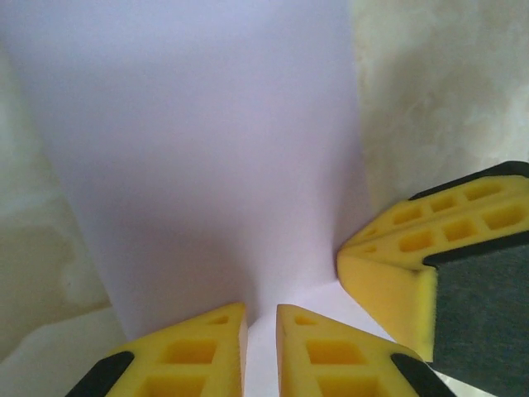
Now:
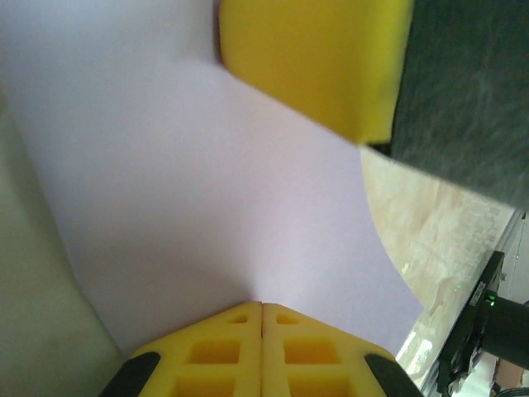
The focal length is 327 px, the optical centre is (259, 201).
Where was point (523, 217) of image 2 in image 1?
out of view
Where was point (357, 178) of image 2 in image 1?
hidden
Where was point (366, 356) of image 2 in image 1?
on the gripper
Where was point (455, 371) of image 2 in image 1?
out of view
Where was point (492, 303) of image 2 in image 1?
out of view
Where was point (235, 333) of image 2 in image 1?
on the gripper
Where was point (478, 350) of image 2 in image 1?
out of view
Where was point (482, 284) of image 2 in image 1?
out of view
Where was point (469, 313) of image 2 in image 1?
out of view
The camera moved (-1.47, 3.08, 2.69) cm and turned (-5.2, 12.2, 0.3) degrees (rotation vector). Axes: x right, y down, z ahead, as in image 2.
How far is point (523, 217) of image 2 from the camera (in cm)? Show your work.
In image 1: out of view, so can't triangulate
Estimated depth: about 54.9 cm
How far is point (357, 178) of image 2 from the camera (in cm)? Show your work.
In image 1: hidden, so can't triangulate
Estimated depth: about 12.3 cm
